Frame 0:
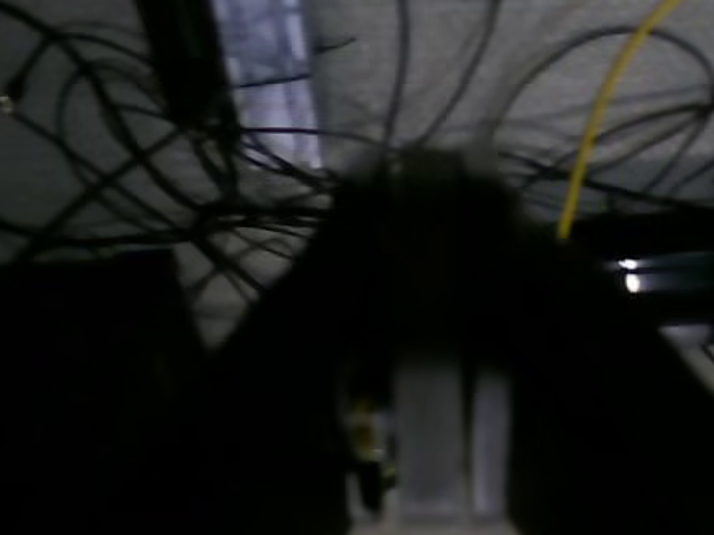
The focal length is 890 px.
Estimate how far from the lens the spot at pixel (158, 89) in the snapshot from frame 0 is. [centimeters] about 67.6cm
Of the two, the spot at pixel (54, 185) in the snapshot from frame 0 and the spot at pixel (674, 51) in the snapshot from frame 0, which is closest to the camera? the spot at pixel (674, 51) in the snapshot from frame 0
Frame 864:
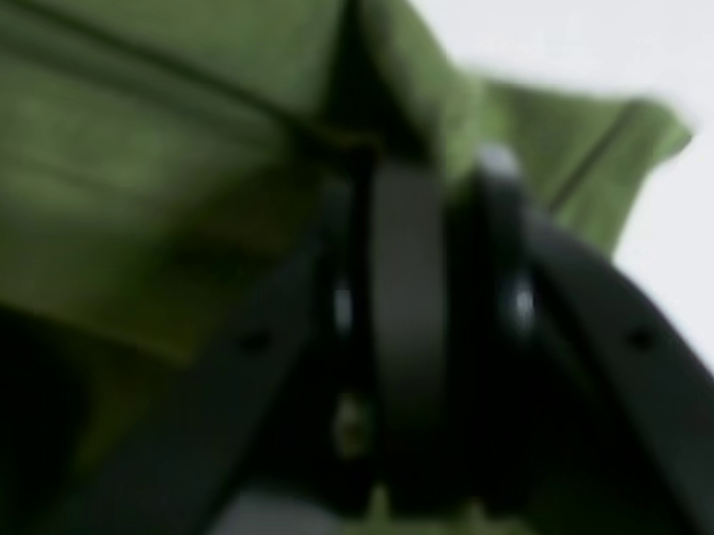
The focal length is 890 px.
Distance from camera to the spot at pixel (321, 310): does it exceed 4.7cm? yes
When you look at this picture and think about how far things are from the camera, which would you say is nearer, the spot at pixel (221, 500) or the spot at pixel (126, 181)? the spot at pixel (221, 500)
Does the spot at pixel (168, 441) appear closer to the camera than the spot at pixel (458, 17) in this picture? yes
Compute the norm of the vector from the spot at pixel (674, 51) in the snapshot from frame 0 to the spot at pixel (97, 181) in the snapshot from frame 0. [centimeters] about 47.0cm
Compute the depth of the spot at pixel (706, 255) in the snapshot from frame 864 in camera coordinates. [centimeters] about 21.8cm
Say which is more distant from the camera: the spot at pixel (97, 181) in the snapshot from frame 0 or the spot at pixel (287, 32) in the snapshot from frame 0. the spot at pixel (97, 181) in the snapshot from frame 0
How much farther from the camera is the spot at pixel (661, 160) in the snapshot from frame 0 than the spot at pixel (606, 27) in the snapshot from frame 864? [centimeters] 48.2cm
